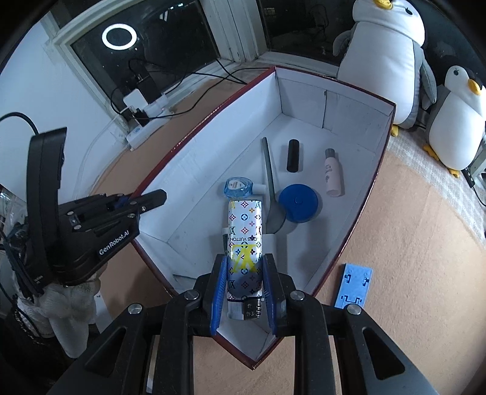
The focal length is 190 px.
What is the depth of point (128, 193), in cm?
32.4
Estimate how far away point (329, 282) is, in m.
0.190
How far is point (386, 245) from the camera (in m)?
0.187
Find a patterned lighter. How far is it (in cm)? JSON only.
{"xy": [245, 292], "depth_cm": 11.1}
